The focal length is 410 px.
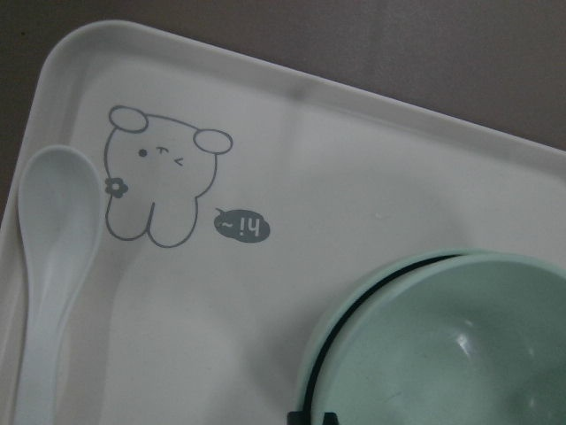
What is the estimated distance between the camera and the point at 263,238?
209 mm

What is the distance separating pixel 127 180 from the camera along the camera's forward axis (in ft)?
0.650

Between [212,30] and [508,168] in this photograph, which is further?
[508,168]

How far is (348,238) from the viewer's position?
0.710 ft

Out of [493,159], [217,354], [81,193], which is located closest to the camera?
[81,193]

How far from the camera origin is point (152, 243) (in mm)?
200

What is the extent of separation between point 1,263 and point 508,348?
0.238 metres

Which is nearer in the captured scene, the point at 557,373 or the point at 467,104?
the point at 557,373

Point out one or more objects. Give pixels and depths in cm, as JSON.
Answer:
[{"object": "white spoon", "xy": [52, 256], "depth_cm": 18.3}]

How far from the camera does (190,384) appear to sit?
20.3 cm

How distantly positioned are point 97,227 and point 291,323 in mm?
104

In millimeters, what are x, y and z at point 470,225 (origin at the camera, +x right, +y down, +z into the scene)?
(104, 6, 228)

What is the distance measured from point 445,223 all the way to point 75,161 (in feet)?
0.611

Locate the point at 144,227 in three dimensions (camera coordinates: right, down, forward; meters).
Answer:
(-0.067, 0.006, 0.199)

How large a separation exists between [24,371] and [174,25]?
0.173 metres

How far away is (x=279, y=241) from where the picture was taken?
210 millimetres

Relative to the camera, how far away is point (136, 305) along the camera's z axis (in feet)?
0.651

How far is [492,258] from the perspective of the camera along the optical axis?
18.4 cm
